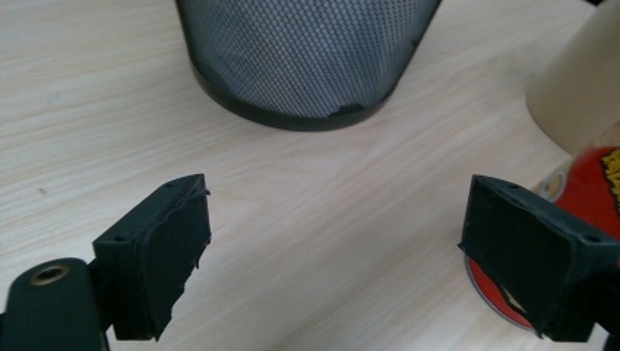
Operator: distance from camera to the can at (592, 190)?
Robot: 12.5 centimetres
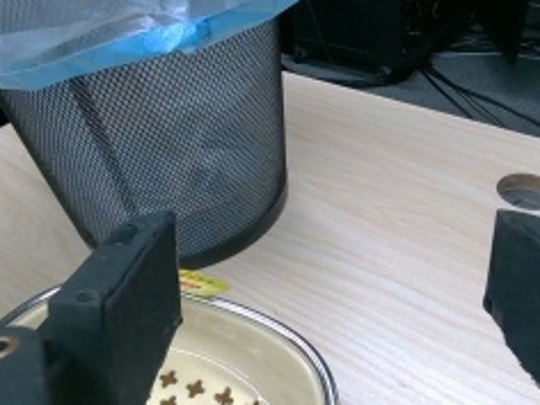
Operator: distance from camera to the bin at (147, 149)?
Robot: 31.3 centimetres
